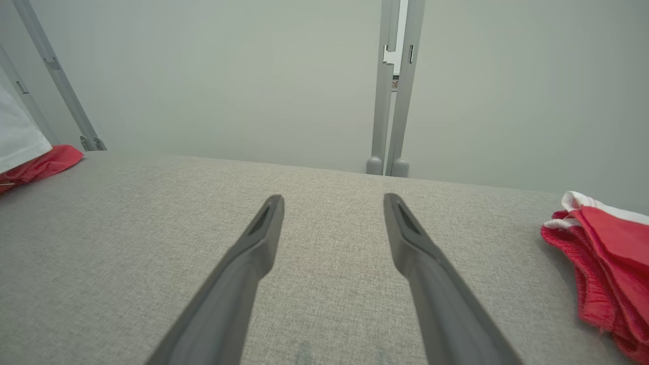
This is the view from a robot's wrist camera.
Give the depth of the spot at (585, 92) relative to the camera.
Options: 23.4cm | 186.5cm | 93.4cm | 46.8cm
46.8cm
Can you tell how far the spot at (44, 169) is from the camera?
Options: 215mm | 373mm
373mm
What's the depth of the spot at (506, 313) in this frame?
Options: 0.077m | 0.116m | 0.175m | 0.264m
0.175m
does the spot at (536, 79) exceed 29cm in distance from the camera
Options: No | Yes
Yes
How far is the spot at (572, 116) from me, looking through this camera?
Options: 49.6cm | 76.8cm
49.6cm
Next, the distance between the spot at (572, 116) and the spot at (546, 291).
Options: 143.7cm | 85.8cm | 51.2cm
51.2cm
